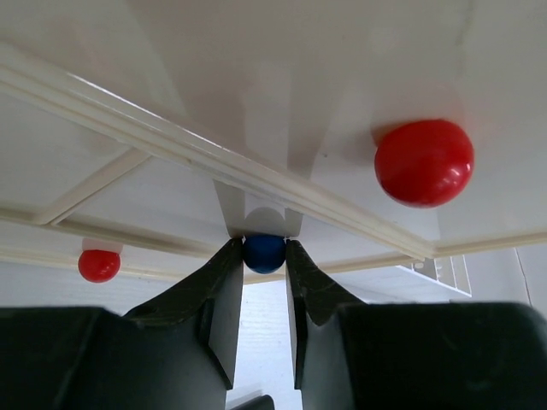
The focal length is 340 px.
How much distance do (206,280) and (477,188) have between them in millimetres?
81

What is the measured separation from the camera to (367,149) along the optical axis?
7.1 centimetres

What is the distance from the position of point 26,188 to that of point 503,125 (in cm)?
11.2

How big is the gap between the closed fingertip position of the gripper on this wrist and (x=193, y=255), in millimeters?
36

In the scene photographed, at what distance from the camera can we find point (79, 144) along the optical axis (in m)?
0.068

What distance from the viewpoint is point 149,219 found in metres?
0.114

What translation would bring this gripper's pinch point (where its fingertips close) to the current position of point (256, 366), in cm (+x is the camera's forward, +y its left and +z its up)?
(12.9, 1.0, -11.5)

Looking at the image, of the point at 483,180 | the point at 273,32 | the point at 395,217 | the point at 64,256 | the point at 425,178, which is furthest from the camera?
the point at 64,256

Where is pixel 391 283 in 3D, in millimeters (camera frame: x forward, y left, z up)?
(399, -138, -88)

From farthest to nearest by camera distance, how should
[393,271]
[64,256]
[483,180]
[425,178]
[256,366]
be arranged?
[393,271]
[256,366]
[64,256]
[483,180]
[425,178]

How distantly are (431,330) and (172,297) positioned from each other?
6.6cm

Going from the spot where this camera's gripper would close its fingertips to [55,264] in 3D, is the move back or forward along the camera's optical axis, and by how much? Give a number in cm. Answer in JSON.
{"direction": "forward", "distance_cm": 2.9}

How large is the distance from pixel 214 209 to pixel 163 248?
0.162 feet

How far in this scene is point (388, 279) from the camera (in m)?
0.382

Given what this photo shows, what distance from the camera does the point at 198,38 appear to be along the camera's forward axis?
1.71 inches

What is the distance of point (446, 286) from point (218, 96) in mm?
455

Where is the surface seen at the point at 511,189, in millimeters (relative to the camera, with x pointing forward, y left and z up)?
(94, -67, 6)

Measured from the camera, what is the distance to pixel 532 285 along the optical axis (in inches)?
25.18

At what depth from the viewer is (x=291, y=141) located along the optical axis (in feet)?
0.224

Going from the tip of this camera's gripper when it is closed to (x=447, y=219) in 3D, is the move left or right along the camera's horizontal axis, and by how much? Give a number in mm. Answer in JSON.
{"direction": "right", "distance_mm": 68}

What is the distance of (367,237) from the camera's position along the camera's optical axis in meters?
0.131

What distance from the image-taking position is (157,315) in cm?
6.8

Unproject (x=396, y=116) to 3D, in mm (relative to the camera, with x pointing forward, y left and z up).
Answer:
(61, -22, 17)

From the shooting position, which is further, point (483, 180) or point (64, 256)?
point (64, 256)

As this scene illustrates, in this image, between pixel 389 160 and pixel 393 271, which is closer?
pixel 389 160

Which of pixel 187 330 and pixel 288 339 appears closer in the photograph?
pixel 187 330

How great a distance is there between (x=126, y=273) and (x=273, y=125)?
182mm
